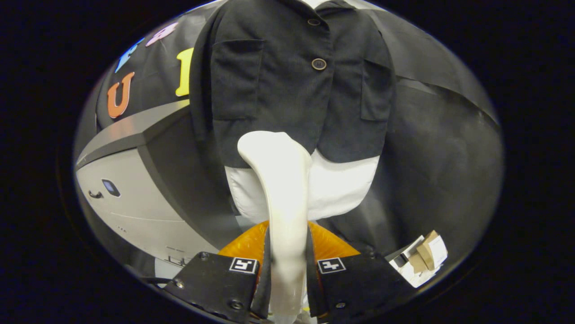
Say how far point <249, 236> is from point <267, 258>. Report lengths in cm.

About 3.3 centimeters.

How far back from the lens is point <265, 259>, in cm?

About 7.3 centimeters.

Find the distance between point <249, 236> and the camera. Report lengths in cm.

About 10.2 centimeters.

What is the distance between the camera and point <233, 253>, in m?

About 0.074 meters.

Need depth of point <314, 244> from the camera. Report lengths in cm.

About 9.5 centimeters.

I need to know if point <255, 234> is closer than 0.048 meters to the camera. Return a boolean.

False

